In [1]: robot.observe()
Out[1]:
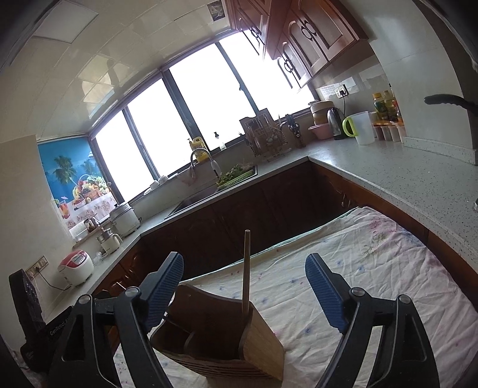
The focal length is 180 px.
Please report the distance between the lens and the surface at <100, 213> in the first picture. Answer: 167.3 cm
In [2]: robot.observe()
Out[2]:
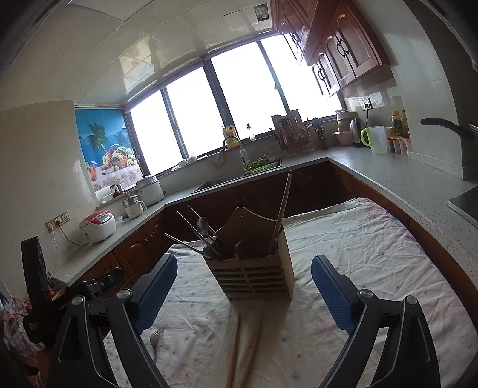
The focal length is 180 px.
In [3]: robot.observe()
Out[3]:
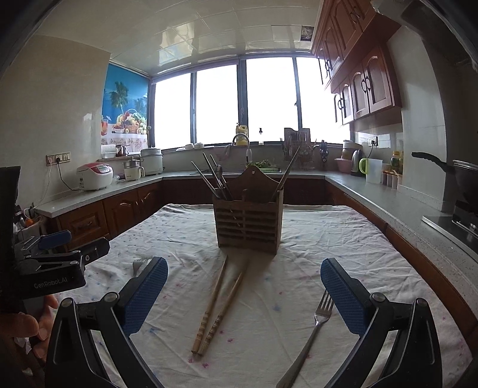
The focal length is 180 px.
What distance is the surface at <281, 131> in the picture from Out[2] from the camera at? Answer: 152.3 cm
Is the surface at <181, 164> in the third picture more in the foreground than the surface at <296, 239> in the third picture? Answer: No
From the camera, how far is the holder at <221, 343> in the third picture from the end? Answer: 17.7 cm
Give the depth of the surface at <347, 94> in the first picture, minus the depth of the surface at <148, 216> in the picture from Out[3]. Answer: -38.3 cm
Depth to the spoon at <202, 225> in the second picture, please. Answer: 36.3 cm
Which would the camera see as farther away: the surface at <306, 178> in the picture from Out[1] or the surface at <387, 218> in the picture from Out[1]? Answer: The surface at <306, 178> in the picture from Out[1]
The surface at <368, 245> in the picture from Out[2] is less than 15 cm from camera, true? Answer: No
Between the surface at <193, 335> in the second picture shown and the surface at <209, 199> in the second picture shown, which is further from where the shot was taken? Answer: The surface at <209, 199> in the second picture shown
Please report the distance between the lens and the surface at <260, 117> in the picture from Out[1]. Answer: 140.0 cm
